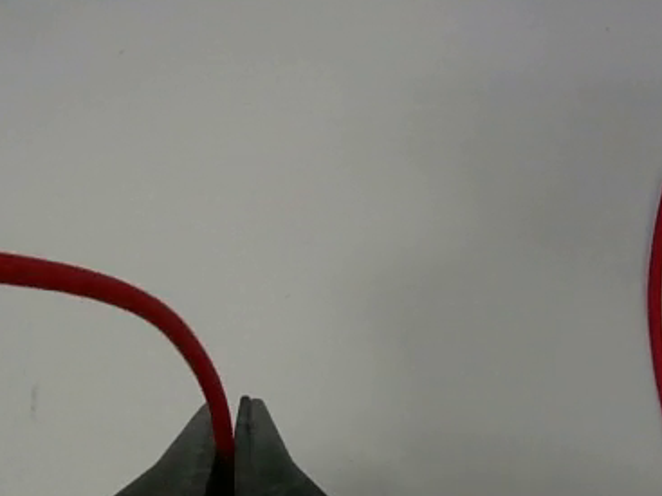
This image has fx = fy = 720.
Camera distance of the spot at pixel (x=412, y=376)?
Roughly 0.196 meters.
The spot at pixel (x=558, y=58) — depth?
That's 0.191 meters.
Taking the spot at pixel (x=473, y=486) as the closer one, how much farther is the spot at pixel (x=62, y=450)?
About 0.089 meters further away.
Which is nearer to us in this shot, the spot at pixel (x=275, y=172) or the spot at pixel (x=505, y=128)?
The spot at pixel (x=505, y=128) is closer.
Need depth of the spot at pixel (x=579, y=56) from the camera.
Somewhere near 0.188 meters.
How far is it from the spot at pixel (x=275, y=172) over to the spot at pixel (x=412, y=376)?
0.082 meters or so.
